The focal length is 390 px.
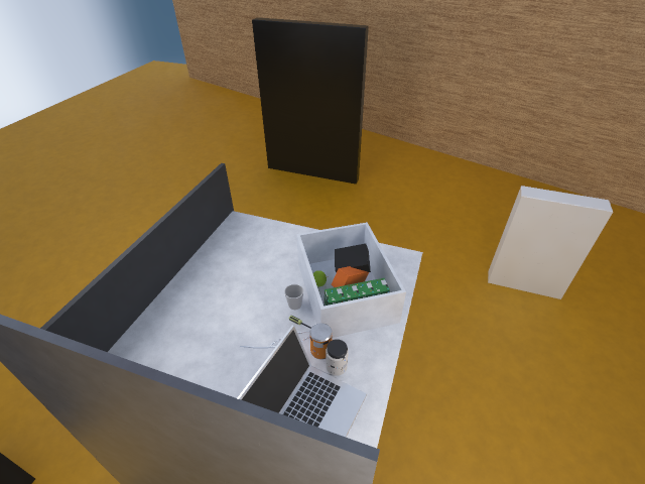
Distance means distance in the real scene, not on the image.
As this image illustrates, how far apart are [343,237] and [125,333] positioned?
35.42 inches

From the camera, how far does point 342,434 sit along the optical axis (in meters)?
1.126

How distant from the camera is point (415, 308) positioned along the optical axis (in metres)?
2.383

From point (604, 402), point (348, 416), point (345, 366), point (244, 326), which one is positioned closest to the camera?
point (348, 416)

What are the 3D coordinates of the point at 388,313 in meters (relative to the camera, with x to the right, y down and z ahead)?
(0.234, 0.252, 1.380)

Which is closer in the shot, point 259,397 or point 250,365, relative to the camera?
point 259,397

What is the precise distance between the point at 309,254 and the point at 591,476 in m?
1.542

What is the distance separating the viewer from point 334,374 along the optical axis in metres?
1.270

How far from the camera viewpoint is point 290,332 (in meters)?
1.187

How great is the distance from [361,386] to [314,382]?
0.490ft

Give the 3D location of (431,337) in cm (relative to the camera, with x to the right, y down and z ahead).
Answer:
(62.4, 54.3, 222.1)

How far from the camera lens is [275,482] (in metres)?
0.867

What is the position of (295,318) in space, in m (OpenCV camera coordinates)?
(-0.098, 0.280, 1.435)

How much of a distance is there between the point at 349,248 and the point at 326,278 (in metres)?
0.163

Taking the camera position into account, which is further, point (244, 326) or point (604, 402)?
point (604, 402)

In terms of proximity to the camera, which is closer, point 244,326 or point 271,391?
point 271,391

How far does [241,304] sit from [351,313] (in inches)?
17.85

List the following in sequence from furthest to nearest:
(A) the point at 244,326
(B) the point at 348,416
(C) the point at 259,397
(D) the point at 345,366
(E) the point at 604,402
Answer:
(E) the point at 604,402 → (A) the point at 244,326 → (D) the point at 345,366 → (B) the point at 348,416 → (C) the point at 259,397

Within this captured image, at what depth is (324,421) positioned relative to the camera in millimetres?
1152

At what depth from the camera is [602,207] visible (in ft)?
6.591

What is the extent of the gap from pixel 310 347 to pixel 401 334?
0.335 meters

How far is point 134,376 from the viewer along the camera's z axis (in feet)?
2.449

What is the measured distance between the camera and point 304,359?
125.9cm
